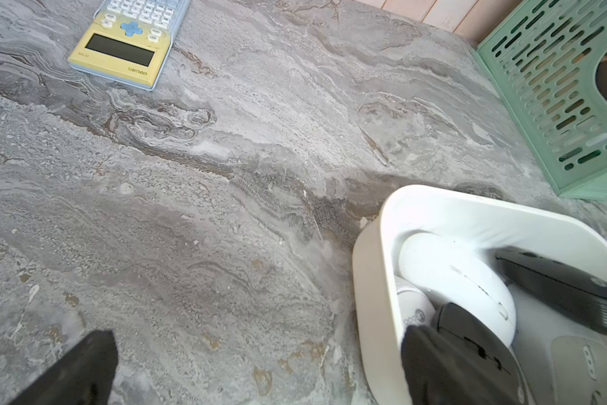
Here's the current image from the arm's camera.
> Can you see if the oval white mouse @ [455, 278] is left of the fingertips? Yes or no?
No.
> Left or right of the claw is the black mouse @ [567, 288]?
right
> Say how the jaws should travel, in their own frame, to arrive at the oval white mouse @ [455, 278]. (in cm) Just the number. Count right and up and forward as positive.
(16.4, -10.5, 12.4)
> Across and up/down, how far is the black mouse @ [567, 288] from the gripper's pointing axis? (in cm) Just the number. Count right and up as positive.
(24.9, -10.6)
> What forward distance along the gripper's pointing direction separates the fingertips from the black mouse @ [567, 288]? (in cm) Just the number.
11.5
